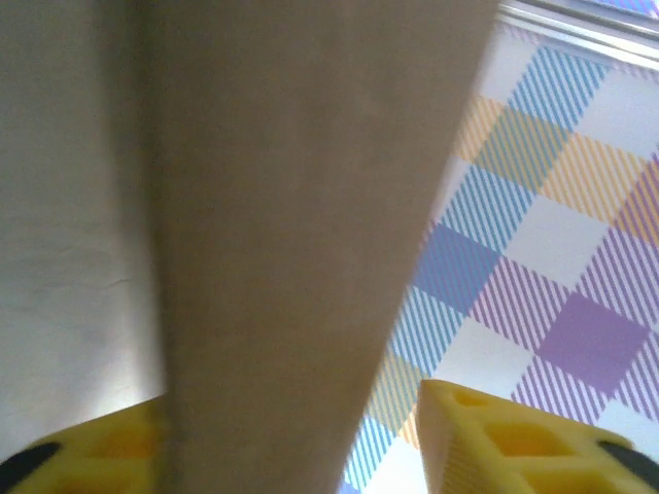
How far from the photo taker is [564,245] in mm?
485

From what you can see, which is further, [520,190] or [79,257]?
[520,190]

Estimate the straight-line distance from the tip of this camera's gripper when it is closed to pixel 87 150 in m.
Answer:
0.122

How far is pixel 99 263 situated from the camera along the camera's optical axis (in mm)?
174

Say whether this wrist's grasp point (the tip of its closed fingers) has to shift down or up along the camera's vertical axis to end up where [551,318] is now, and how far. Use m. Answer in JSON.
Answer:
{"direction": "down", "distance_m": 0.049}

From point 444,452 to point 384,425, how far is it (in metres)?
0.481

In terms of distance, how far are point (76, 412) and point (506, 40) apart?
1.999 feet

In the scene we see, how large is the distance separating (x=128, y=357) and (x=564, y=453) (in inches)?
8.71

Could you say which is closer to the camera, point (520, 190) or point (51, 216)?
point (51, 216)

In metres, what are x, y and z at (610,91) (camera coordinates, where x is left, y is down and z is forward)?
(-0.351, -0.193, 0.491)

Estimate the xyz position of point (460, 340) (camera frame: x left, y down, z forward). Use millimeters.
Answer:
(-171, 115, 503)

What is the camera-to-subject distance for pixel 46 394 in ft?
0.609

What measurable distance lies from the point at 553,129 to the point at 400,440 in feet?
1.436

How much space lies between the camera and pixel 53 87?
0.405 feet

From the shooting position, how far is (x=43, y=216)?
14.2 cm

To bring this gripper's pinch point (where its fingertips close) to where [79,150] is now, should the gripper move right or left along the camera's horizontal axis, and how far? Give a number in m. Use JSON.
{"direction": "left", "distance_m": 0.087}

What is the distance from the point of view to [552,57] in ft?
1.683

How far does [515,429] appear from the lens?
0.071m

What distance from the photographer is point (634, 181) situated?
473 mm

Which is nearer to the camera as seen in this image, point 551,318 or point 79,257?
point 79,257

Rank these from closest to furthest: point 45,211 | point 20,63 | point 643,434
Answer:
point 20,63
point 45,211
point 643,434

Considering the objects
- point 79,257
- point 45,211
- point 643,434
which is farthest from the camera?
point 643,434

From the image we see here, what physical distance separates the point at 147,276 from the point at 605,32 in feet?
1.875

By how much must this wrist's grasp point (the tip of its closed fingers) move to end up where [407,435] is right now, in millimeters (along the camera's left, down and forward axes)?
(-104, 201, 413)

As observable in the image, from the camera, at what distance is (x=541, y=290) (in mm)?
486

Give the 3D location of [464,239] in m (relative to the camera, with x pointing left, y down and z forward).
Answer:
(-0.181, -0.012, 0.517)

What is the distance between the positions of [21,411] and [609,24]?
2.132 feet
